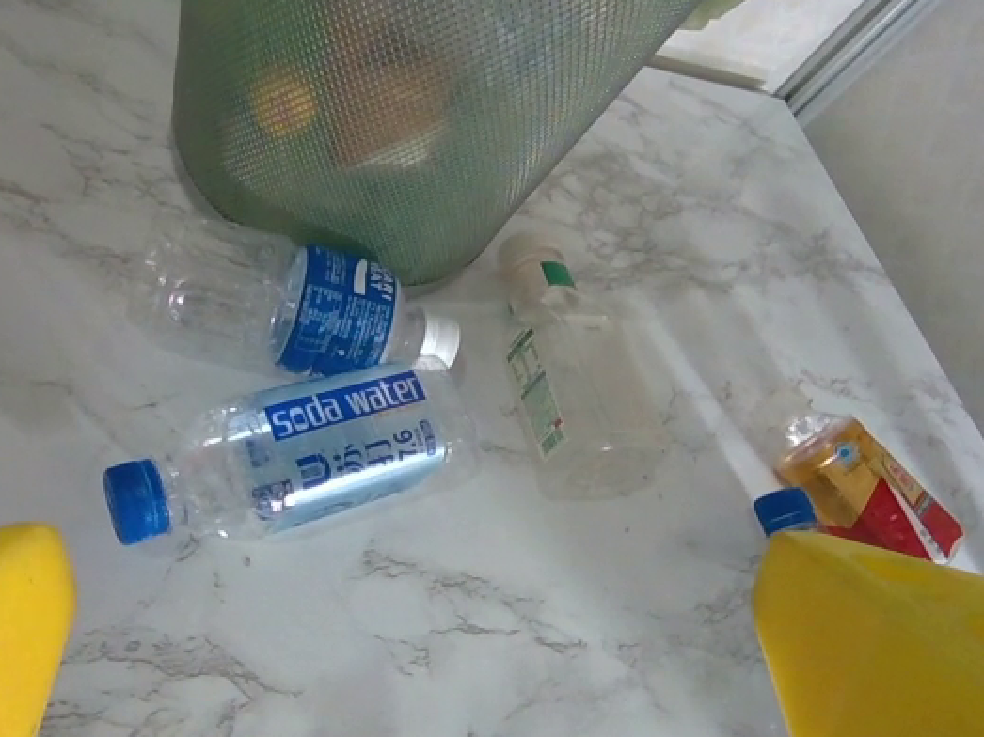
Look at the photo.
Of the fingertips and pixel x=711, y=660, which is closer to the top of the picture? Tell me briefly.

The fingertips are closer to the top edge than pixel x=711, y=660.

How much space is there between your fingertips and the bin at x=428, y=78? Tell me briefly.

Close to 0.243 metres.

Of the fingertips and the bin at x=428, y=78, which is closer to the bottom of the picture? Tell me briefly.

The fingertips are closer to the bottom edge than the bin at x=428, y=78.

